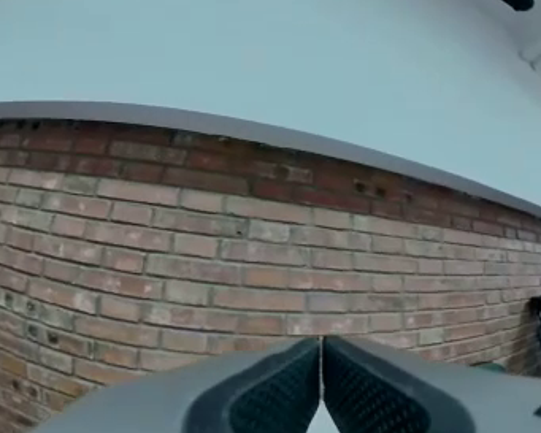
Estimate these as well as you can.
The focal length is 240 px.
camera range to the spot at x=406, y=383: 5.8 centimetres
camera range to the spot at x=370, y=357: 7.9 centimetres
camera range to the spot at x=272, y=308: 56.7 centimetres
